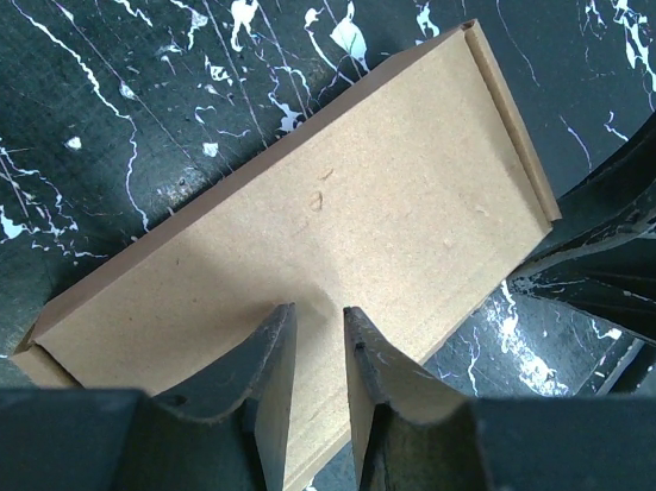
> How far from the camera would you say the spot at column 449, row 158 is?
Depth: 6.8 in.
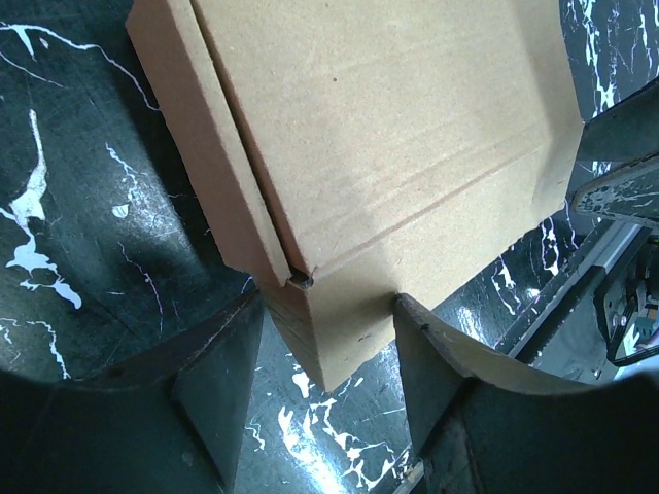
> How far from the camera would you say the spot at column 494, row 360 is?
Depth: 3.4 in.
